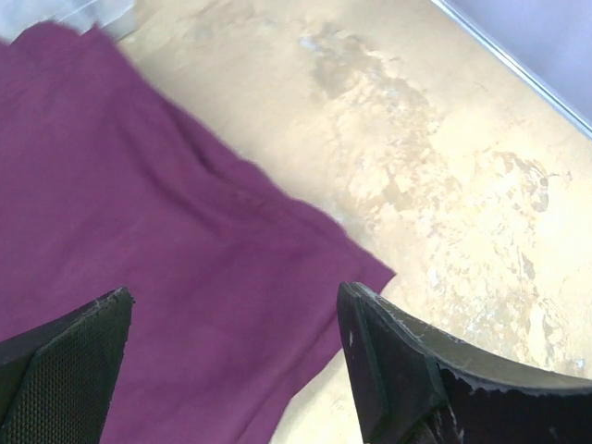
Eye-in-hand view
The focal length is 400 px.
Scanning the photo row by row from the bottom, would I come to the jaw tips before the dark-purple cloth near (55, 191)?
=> yes
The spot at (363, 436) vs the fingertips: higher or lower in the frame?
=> lower
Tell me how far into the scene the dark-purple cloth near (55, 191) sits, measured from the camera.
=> 267 mm
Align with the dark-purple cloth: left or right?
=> left
